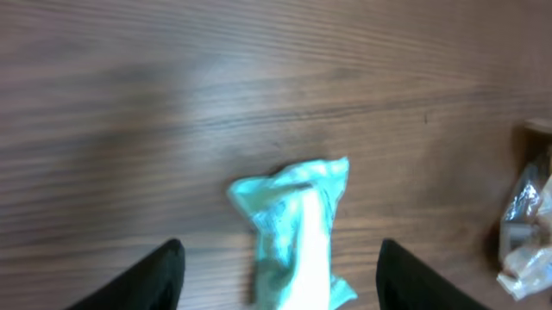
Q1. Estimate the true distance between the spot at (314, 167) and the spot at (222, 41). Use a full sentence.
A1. As the crow flies, the spot at (314, 167) to the spot at (222, 41) is 10.4 centimeters.

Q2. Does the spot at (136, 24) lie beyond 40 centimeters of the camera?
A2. no

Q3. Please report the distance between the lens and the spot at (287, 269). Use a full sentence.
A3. The z-distance from the camera to the spot at (287, 269) is 17.3 centimeters.

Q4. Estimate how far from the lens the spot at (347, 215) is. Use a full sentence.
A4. Measured from the camera, the spot at (347, 215) is 23.3 centimeters away.

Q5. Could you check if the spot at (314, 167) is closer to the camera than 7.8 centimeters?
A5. no

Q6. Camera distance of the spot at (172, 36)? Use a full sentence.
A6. Along the camera's viewing axis, the spot at (172, 36) is 17.1 centimeters out.

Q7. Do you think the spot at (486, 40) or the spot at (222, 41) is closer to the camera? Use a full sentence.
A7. Between the spot at (486, 40) and the spot at (222, 41), the one closer to the camera is the spot at (222, 41).

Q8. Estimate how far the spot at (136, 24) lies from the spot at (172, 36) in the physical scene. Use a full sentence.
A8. The actual distance between the spot at (172, 36) and the spot at (136, 24) is close to 2.0 centimeters.

